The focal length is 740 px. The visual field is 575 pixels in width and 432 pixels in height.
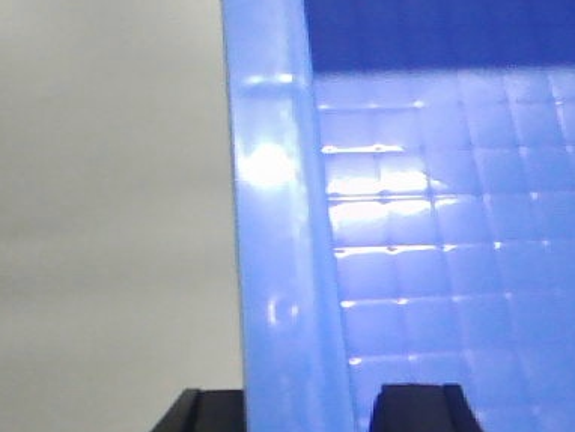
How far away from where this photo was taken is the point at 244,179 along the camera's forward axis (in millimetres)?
135

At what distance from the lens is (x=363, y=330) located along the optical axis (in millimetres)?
274

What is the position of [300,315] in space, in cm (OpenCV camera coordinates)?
(0.2, 1.6, 11.7)

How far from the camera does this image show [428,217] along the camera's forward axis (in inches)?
10.84

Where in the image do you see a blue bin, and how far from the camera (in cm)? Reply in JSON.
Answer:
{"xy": [566, 268], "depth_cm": 27.4}

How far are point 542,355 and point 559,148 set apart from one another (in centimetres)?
8.5

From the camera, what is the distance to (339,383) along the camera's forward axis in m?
0.114

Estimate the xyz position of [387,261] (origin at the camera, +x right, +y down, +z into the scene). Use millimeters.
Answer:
(38, 17, 280)

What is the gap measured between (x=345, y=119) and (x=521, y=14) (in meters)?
0.096

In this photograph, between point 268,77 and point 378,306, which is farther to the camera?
point 378,306

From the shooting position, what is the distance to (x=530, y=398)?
0.262m

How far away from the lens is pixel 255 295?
11.9 cm

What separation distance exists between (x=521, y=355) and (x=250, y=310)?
173mm

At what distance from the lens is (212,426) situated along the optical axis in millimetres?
100

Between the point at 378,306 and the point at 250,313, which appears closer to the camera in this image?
the point at 250,313

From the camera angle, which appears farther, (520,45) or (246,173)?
(520,45)

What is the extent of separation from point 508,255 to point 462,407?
0.187m

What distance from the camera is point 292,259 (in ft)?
0.403
